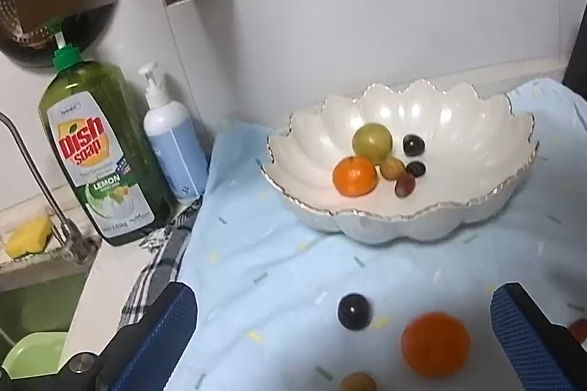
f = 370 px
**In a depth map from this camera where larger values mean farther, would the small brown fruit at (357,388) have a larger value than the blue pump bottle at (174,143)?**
No.

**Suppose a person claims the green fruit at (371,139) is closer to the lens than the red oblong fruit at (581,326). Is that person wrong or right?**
Wrong.

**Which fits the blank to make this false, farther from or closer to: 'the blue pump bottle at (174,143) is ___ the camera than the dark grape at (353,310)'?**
Closer to.

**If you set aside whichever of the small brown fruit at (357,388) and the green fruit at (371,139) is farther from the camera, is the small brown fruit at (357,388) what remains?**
Yes.

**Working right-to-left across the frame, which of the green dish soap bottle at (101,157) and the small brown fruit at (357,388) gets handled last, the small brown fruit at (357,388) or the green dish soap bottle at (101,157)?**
The green dish soap bottle.

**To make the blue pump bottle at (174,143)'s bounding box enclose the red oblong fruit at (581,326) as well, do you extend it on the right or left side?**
Right.

